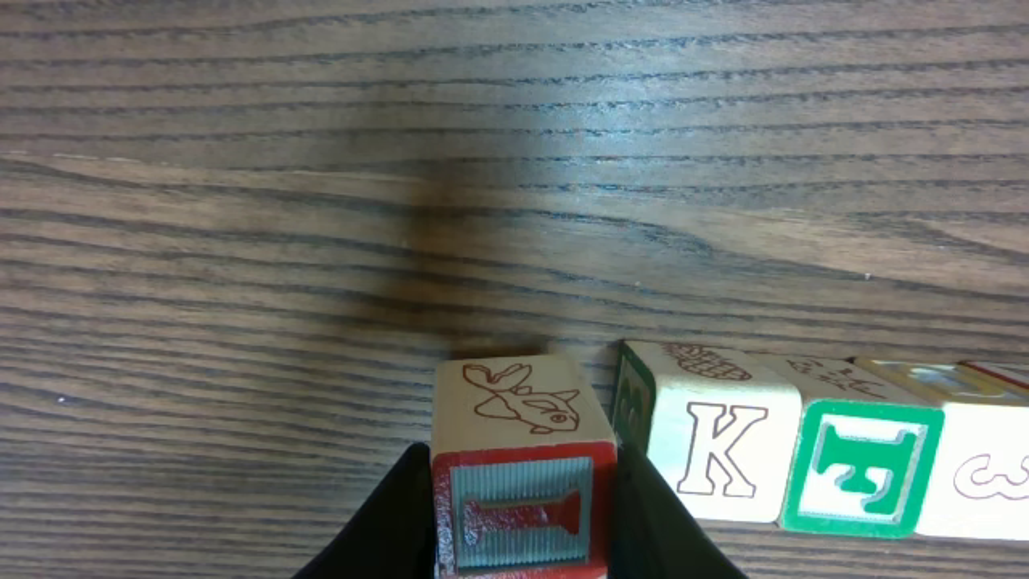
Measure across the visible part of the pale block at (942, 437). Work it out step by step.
Real span ~ 4.0 cm
Edges: (942, 365), (942, 536)
Span in the image = 536 - 365 = 171 px
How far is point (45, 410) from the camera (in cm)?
12.7
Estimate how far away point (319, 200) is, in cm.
12.0
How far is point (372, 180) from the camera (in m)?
0.120
